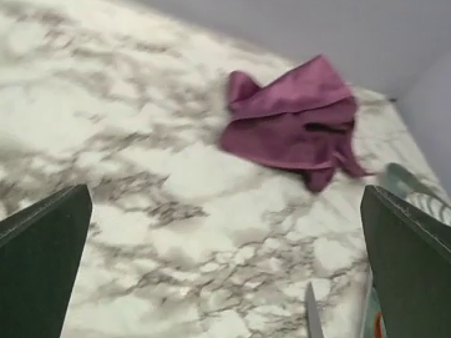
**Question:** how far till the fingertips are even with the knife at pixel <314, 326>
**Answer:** Around 8.8 cm to go.

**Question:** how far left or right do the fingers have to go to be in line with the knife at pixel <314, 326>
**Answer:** 7.6 cm to the right.

